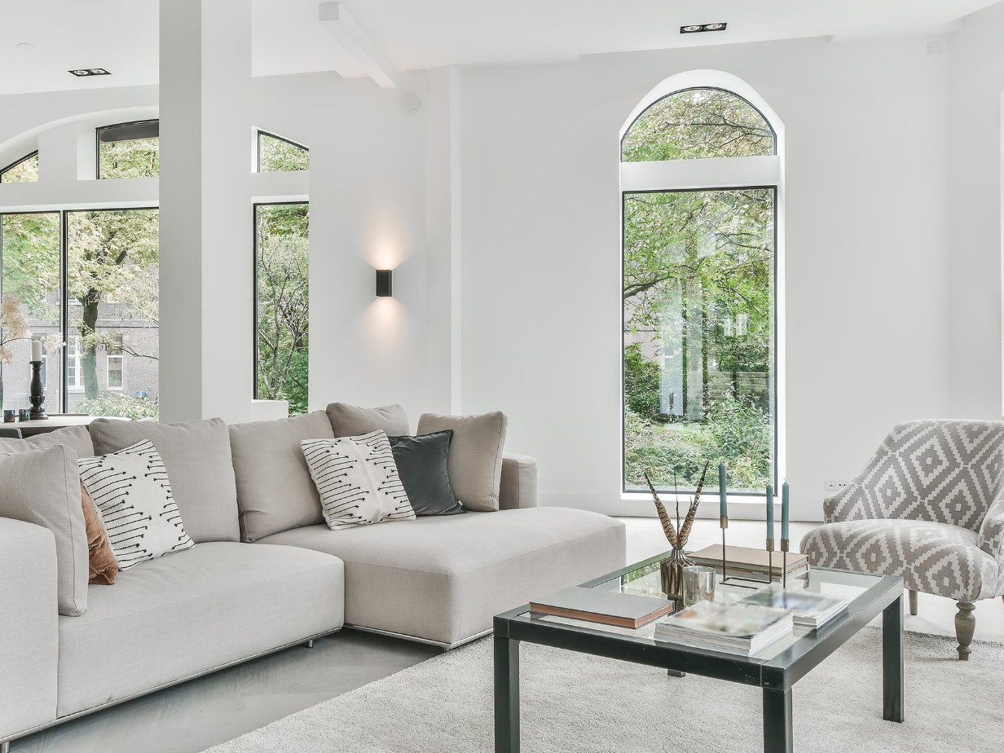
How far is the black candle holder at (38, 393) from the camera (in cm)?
471.5
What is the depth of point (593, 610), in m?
2.152
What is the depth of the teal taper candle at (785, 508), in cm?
253.4
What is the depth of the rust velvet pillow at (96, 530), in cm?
267.8
